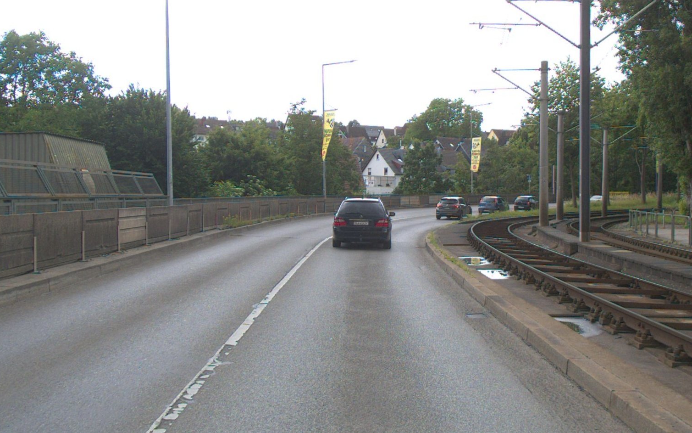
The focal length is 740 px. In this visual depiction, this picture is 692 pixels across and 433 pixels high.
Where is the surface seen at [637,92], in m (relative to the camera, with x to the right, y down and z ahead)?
(16.42, -6.64, 41.03)

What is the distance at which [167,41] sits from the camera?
85.8ft

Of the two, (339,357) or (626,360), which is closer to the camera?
(626,360)

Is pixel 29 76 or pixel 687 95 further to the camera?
pixel 29 76

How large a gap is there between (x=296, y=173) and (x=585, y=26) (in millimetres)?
42421

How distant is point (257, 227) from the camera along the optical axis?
31.8 m

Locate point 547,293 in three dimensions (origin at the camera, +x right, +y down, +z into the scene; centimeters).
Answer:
(302, 110, 1104)

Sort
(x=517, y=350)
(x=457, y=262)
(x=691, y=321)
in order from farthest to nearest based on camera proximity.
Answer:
(x=457, y=262) → (x=691, y=321) → (x=517, y=350)

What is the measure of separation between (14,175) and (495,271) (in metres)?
10.1

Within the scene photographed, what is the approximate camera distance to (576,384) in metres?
6.24

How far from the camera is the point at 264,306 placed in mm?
10426

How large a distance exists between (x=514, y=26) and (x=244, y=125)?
130 feet

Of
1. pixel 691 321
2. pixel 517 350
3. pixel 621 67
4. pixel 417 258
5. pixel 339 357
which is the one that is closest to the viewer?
pixel 339 357

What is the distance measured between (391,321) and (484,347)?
183cm

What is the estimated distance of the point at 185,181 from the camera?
49.6 m

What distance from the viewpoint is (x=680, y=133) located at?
41.5 m

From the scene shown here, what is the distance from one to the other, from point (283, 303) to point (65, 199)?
28.9ft

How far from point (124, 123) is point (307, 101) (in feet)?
62.3

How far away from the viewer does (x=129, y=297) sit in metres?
11.2

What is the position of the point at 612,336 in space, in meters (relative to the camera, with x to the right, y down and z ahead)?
(2.81, 1.20, 7.76)

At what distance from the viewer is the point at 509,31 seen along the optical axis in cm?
2008

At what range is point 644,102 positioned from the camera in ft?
128

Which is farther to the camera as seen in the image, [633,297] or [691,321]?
[633,297]
